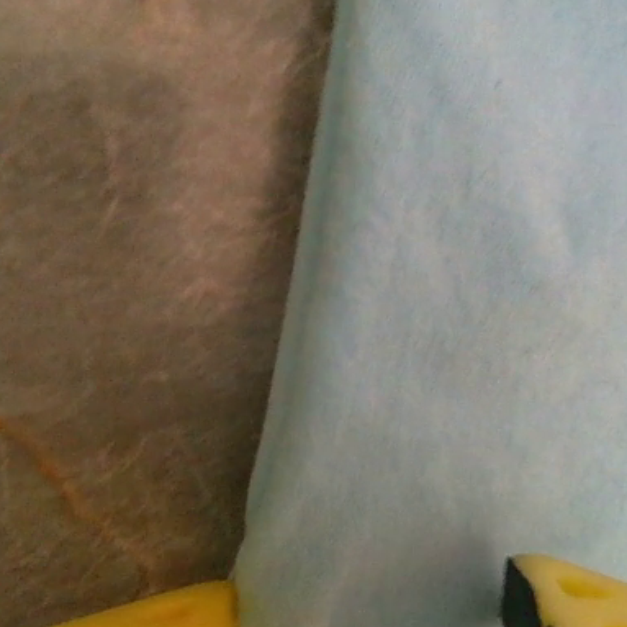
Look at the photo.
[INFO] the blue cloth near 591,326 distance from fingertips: 2.2 inches
